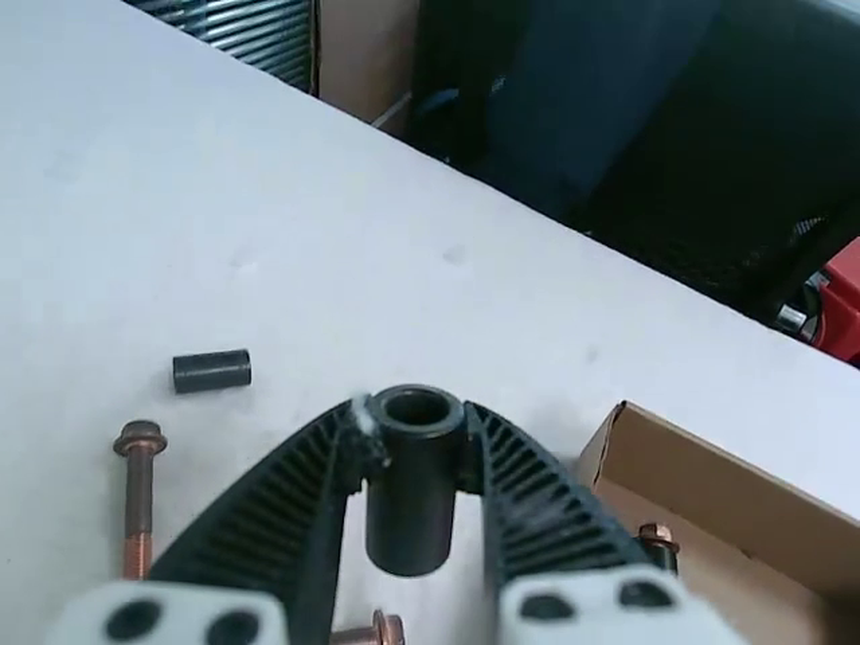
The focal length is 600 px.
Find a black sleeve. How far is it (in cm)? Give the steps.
Position in the image: (406, 485)
Edges: (418, 384), (422, 575)
Span in the image = √((422 - 418)² + (575 - 384)²) = 191 px
Physical span ≈ 4.2 cm
Distance = focal length · physical span / span in the image = 600 · 4.2 / 191 = 13.2 cm
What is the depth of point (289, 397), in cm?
30.3
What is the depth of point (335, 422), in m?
0.125
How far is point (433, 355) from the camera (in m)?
0.350
